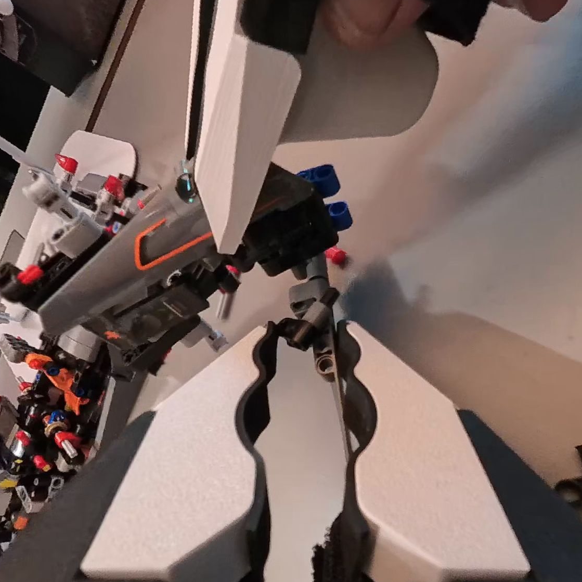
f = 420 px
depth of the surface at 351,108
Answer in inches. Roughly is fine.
approximately 5 in
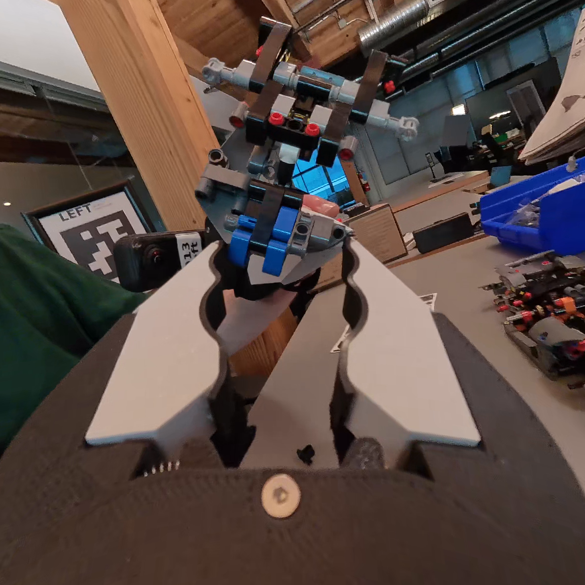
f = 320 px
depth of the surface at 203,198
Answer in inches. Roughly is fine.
approximately 6 in
